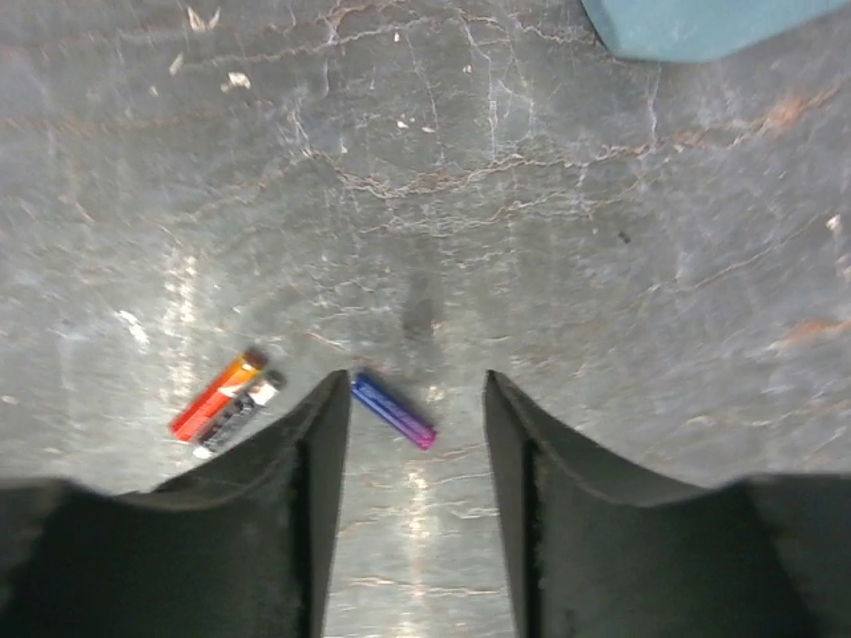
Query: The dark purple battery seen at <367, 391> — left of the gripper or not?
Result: Yes.
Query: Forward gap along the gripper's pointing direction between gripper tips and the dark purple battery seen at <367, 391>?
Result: 3.5 centimetres.
